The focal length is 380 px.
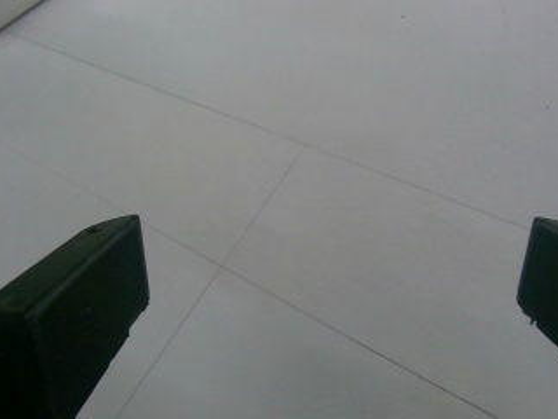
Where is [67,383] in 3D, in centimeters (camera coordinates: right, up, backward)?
(-3.5, -2.9, -6.4)

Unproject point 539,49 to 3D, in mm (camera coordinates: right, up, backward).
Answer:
(181, 111, -252)

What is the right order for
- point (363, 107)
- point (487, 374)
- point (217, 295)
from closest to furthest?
point (487, 374)
point (217, 295)
point (363, 107)

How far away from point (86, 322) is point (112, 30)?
341 mm

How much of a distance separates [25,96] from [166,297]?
0.22 meters

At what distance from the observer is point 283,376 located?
0.18 meters

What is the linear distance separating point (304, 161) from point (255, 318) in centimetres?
9.9

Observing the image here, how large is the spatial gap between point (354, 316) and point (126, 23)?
1.044ft

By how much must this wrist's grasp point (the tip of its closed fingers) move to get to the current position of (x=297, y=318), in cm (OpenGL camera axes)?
(-0.5, -4.8, -7.7)

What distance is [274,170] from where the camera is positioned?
0.774 ft

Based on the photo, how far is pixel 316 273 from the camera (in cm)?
19.9

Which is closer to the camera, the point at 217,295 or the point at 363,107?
the point at 217,295

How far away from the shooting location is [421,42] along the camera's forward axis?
0.27 m

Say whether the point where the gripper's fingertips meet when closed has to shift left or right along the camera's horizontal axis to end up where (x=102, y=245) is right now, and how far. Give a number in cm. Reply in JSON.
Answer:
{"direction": "left", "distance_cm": 4.9}

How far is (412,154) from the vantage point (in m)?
0.23

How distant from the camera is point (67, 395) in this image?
0.209 feet

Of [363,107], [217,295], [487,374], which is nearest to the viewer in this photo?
[487,374]

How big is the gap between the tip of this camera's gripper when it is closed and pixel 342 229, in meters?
0.10

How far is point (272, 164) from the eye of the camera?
0.781ft

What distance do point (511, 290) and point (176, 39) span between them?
0.992 feet

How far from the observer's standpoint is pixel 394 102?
24.8 centimetres

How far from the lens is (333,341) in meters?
0.18

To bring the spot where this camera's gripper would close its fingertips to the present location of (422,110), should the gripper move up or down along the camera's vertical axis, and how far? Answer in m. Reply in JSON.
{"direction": "up", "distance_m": 0.070}

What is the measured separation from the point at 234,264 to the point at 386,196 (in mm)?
94

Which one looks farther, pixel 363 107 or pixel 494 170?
pixel 363 107

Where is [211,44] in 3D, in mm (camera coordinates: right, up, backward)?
(-54, 133, -308)
